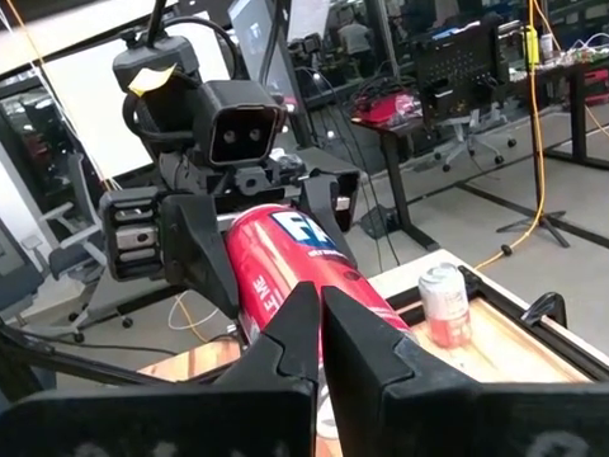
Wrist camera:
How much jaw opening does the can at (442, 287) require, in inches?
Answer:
The can at (442, 287): about 2.4 in.
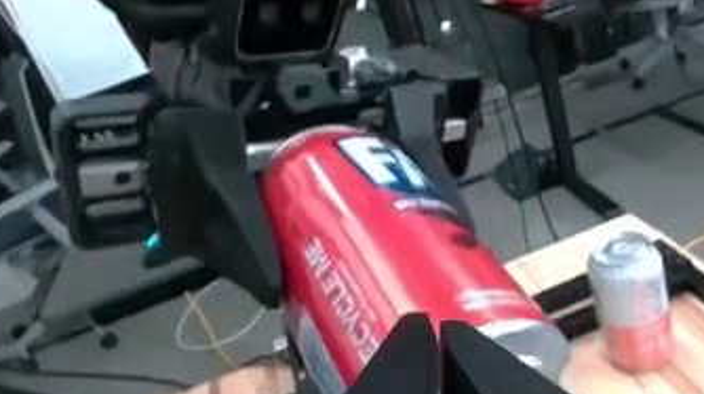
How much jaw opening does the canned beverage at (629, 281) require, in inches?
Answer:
The canned beverage at (629, 281): about 2.5 in.
